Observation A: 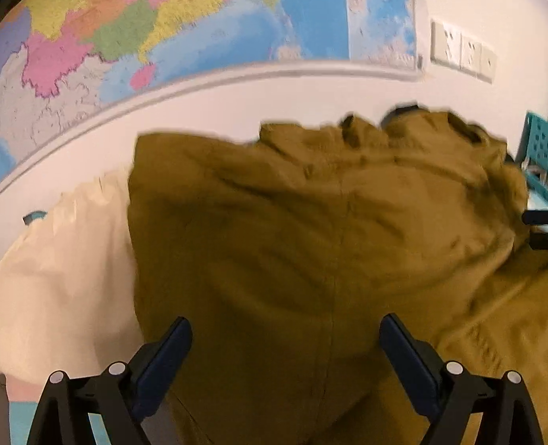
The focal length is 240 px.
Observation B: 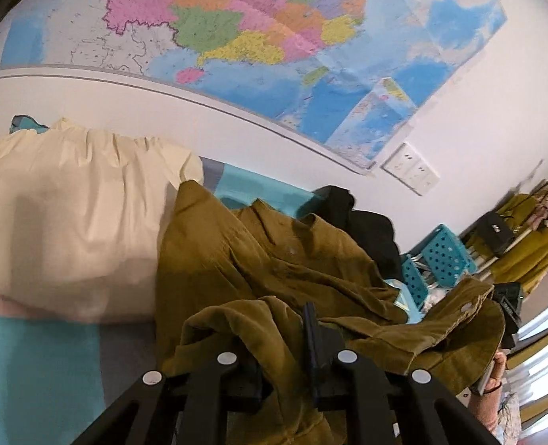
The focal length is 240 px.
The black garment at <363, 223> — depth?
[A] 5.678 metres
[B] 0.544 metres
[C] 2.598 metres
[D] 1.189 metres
[B] 0.544 metres
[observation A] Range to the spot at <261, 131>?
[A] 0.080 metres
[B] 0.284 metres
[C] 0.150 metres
[B] 0.284 metres
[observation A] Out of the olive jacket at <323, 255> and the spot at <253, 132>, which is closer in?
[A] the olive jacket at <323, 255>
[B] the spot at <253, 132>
[A] the olive jacket at <323, 255>
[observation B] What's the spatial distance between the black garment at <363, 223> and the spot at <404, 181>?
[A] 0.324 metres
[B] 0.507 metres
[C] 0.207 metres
[C] 0.207 metres
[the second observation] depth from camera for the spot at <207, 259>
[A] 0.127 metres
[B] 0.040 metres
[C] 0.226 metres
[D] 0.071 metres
[C] 0.226 metres
